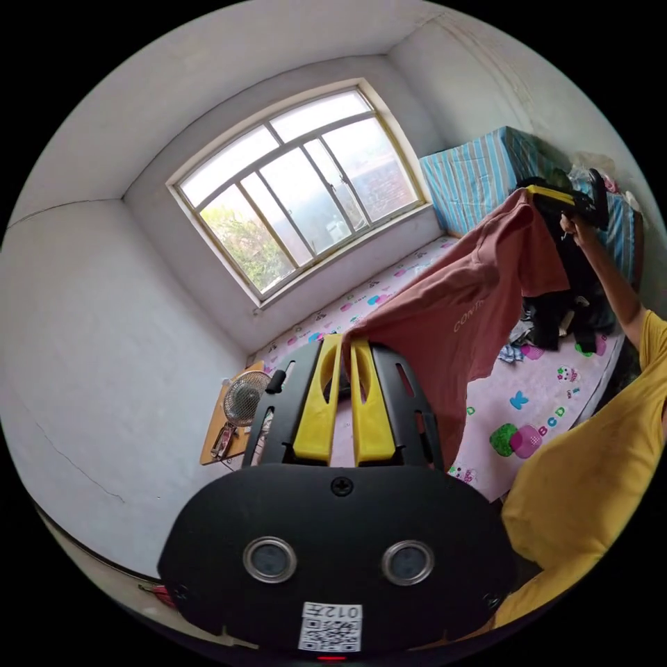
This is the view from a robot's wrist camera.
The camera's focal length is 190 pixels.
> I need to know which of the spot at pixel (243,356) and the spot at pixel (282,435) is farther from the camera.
The spot at pixel (243,356)
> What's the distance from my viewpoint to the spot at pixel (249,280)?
Approximately 2.16m
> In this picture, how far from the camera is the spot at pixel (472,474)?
Approximately 0.58m
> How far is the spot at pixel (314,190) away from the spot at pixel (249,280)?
Approximately 1.30m
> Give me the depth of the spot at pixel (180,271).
Approximately 1.78m
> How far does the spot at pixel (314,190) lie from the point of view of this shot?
Approximately 1.84m
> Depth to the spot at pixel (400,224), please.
Approximately 2.04m
